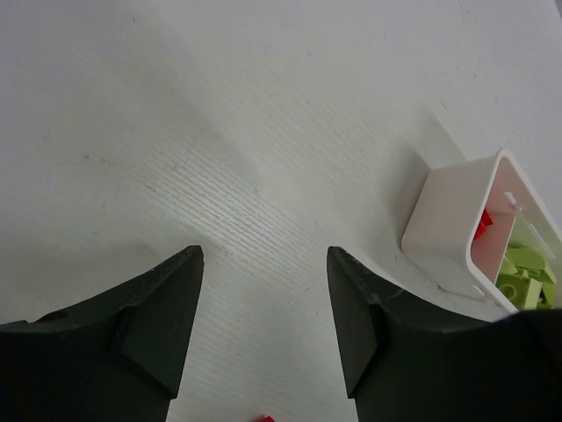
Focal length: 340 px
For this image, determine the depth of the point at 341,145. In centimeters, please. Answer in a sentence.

Measured from the camera, the point at 341,145 is 24.2 centimeters away.

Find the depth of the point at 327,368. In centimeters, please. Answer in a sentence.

The point at 327,368 is at a depth of 24.1 centimeters.

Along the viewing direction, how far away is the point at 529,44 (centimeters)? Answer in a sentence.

The point at 529,44 lies at roughly 39.7 centimeters from the camera.

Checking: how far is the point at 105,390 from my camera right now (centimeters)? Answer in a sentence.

The camera's distance to the point at 105,390 comes out to 6.7 centimeters.

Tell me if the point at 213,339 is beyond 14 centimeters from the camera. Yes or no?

Yes

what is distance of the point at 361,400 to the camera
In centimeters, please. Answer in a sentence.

The point at 361,400 lies at roughly 9.2 centimeters from the camera.

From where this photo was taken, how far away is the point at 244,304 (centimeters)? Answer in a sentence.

Seen from the camera, the point at 244,304 lies at a depth of 20.4 centimeters.

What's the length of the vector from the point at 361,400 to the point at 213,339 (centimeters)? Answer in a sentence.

A string stretched from the point at 361,400 to the point at 213,339 would measure 12.0 centimeters.

